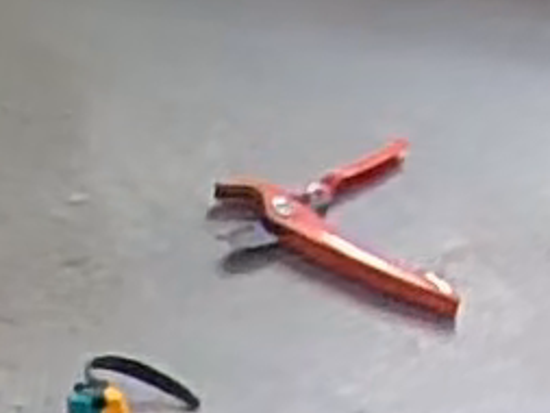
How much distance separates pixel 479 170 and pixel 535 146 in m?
0.063

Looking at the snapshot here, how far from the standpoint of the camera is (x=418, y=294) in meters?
1.123

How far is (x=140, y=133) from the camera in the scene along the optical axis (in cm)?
123.0

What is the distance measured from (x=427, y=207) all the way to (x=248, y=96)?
186 mm

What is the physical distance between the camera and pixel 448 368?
1.071 meters

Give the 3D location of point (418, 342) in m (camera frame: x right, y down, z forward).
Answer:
(0.108, 0.102, 1.099)

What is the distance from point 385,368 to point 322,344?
4.9cm

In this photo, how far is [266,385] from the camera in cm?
102.4

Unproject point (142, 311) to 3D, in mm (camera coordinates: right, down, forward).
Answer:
(-96, 76, 1057)

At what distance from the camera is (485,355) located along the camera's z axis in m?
1.086

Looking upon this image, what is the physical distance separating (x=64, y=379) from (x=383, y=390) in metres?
0.227

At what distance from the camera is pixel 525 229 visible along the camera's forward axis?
1.190 m

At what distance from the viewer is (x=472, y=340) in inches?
43.31

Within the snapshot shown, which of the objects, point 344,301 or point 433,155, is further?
point 433,155

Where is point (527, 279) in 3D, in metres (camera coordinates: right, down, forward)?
(0.198, 0.057, 1.153)

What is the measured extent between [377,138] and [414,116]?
46 millimetres

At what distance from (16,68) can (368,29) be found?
316mm

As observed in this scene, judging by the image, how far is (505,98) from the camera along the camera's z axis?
1.295 meters

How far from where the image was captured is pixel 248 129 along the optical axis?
4.053ft
